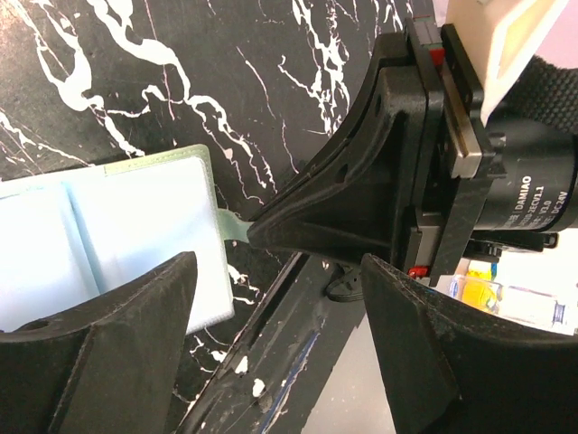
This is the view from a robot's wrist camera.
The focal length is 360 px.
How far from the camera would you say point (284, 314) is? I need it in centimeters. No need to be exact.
The depth is 29 centimeters.
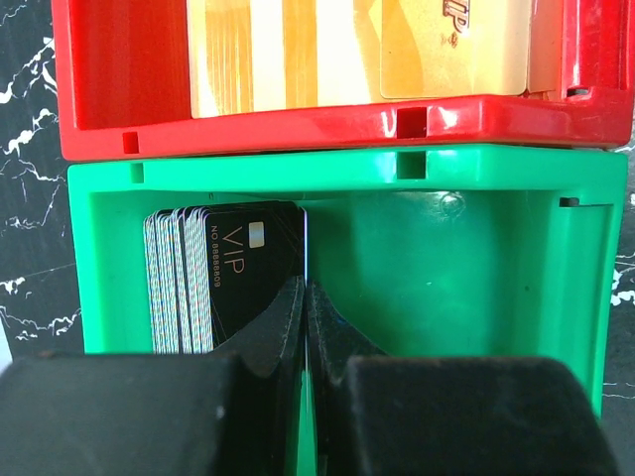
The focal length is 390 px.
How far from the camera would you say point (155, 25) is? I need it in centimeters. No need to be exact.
The depth is 16 centimeters.
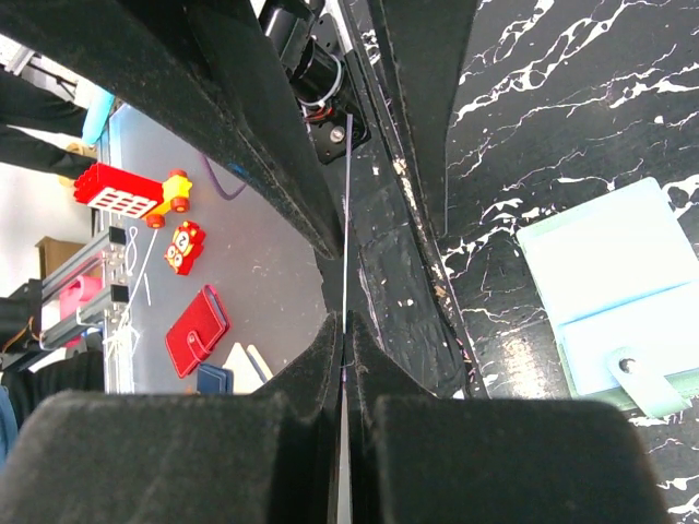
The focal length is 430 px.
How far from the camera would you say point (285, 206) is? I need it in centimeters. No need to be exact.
The depth is 11 centimeters.
